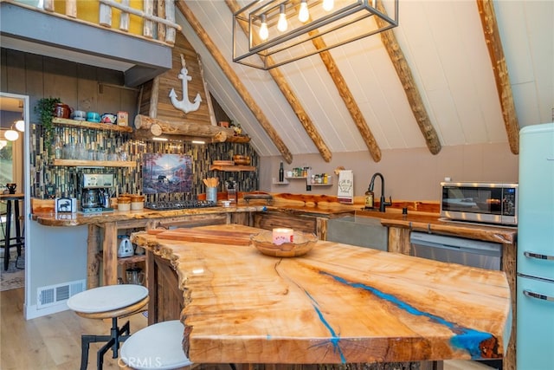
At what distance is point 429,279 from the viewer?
124cm

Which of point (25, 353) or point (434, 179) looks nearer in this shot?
point (25, 353)

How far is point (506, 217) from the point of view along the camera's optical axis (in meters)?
2.57

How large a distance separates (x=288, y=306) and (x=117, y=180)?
369 cm

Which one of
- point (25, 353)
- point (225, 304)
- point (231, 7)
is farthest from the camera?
point (231, 7)

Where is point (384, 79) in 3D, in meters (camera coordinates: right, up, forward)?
(1.02, 1.00, 3.19)

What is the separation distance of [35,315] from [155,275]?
7.08 feet

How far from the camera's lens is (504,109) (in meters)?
2.67

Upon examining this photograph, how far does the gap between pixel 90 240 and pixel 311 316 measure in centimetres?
350

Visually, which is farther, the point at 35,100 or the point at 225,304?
the point at 35,100

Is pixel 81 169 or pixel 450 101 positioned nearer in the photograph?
pixel 450 101

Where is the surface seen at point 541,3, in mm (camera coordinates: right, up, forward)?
(1712, 1177, 2176)

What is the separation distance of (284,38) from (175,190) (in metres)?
3.05

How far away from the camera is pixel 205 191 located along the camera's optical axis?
492 centimetres

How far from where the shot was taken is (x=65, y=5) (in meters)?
2.86

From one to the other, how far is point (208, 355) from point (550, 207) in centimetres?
238

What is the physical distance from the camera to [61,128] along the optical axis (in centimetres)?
364

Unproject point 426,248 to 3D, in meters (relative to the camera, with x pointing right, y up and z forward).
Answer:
(1.27, -0.54, 2.86)

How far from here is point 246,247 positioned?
1757 mm

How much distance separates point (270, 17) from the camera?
8.32 ft

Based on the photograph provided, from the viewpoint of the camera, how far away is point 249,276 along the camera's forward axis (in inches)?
48.8

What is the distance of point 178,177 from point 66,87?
1.66 metres

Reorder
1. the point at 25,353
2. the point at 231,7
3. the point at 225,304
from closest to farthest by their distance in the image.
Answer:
1. the point at 225,304
2. the point at 25,353
3. the point at 231,7
